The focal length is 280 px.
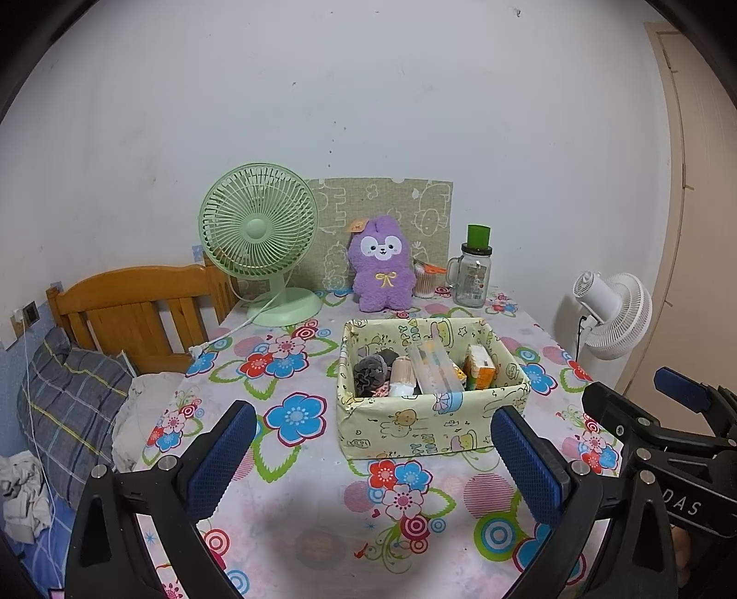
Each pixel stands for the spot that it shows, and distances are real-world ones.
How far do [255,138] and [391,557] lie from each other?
2.584 ft

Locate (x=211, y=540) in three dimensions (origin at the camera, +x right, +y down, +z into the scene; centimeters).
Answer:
(-15.8, 21.5, 18.3)

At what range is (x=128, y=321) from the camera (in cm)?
66.5

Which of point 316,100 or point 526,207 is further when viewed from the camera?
point 526,207

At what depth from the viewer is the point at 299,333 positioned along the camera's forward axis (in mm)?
538

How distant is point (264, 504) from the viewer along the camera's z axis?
0.765 feet

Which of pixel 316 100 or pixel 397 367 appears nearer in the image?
pixel 397 367

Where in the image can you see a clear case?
[433,369]

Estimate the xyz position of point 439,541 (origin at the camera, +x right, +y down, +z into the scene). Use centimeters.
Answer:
(6.3, 20.5, 20.1)

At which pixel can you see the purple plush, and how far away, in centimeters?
(380,265), 59.3 centimeters

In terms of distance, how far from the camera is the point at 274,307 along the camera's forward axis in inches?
23.23

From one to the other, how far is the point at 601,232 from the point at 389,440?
986 millimetres

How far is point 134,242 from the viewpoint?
585 millimetres

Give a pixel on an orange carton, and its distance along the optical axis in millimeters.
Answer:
(479, 369), 311 millimeters

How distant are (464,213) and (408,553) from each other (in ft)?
2.330

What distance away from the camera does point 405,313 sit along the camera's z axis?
1.995 ft

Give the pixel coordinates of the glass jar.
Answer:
[472,277]

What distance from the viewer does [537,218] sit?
0.677 m

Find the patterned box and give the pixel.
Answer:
(415,429)

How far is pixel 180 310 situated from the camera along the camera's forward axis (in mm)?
680

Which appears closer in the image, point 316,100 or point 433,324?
point 433,324

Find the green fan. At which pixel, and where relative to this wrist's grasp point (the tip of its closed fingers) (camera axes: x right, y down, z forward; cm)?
(258, 231), offset (-18.6, -18.5, 29.4)

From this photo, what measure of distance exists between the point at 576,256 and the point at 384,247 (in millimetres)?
660
